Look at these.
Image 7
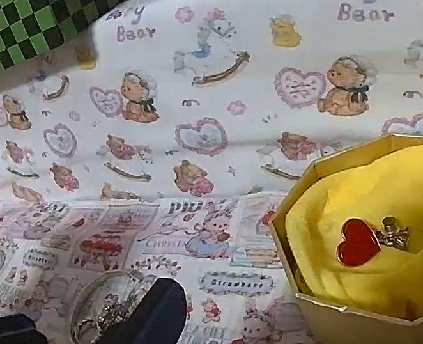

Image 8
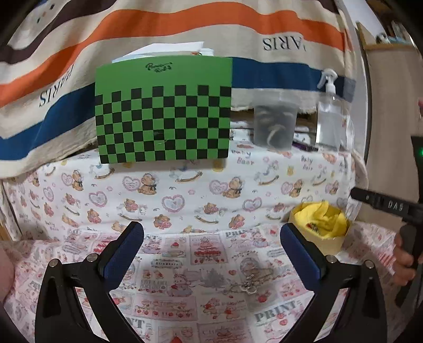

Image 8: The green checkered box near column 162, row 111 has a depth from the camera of 174 mm.
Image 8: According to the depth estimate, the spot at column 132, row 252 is 86 mm from the camera.
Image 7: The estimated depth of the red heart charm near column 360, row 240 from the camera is 183 mm.
